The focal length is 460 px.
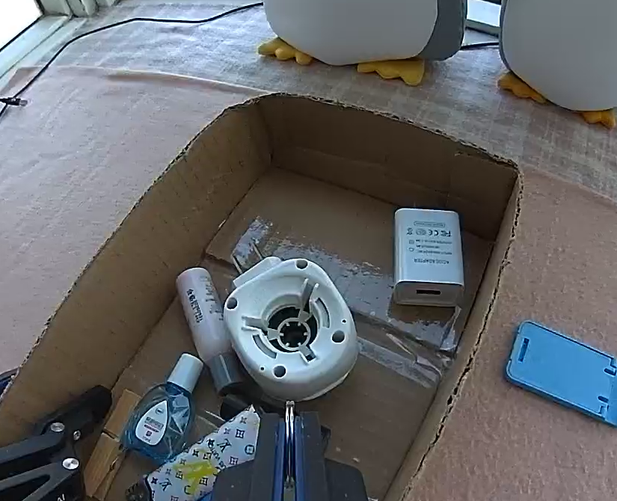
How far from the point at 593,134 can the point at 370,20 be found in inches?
7.76

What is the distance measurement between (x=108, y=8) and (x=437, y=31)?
0.473m

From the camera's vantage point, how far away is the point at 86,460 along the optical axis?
20.3 cm

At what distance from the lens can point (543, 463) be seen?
0.187m

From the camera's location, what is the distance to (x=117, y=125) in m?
0.373

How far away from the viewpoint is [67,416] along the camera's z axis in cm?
18.7

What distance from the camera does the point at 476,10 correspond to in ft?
1.306

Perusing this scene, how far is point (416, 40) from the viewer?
0.337m

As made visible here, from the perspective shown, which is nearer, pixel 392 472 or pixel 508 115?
pixel 392 472

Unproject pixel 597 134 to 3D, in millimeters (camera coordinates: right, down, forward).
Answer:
(233, -101, 313)

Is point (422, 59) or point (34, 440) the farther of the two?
point (422, 59)

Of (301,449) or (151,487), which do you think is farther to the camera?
(151,487)

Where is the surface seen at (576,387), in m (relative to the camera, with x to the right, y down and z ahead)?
(0.139, 0.066, 0.201)

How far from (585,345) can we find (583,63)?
0.697ft

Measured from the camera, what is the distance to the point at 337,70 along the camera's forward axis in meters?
0.379

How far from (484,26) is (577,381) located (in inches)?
13.50

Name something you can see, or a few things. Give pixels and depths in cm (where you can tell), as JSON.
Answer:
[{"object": "blue phone stand", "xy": [575, 372], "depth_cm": 20.7}, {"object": "open cardboard box", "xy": [496, 252]}, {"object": "white adapter", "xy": [425, 256], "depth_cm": 22.4}, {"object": "patterned stick", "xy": [197, 465], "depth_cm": 18.3}, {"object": "blue bottle", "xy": [160, 416], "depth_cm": 19.8}]

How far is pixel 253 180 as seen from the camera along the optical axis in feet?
0.975
